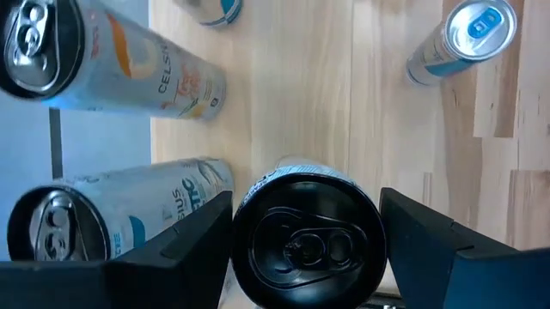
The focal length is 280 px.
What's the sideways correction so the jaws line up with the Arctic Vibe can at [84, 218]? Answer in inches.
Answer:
3.7 inches to the left
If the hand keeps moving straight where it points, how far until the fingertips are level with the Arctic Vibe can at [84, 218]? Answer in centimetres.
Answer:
0.6 centimetres
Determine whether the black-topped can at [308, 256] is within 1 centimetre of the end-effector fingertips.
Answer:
no
